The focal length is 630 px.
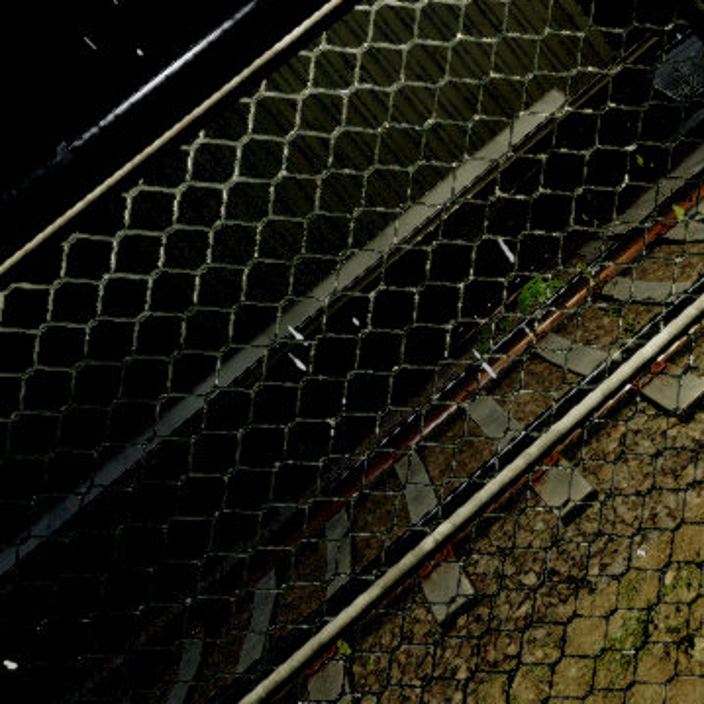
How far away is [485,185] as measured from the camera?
7243 mm

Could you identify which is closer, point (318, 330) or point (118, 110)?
point (318, 330)

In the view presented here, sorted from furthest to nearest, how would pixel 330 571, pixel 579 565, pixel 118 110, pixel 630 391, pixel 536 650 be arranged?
pixel 118 110
pixel 330 571
pixel 630 391
pixel 579 565
pixel 536 650

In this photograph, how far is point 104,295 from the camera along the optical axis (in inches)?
300

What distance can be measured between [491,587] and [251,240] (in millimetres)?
5380

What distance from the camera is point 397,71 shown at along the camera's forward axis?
7.31 m

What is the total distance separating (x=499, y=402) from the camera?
205 inches

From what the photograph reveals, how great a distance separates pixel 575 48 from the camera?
23.9ft

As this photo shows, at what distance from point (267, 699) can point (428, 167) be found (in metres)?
6.82

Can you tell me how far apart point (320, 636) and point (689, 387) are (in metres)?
2.45

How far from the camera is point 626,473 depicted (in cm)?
303

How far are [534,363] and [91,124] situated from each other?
907 centimetres

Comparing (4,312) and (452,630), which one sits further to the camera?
(4,312)

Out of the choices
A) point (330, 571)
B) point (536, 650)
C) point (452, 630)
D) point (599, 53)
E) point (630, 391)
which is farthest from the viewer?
point (599, 53)

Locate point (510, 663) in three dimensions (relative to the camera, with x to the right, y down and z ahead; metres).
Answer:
(0.68, 1.30, 2.72)

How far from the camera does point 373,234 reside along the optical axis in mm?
7522

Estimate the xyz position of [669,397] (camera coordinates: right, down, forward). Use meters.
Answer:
(1.63, 0.23, 3.11)

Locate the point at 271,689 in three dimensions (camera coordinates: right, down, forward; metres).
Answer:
(-0.16, 0.72, 1.45)

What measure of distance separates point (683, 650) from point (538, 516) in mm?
1188

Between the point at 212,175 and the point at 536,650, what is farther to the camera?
the point at 212,175

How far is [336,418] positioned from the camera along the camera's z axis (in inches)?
56.2

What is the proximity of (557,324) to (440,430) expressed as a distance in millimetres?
1468

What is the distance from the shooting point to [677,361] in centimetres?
344
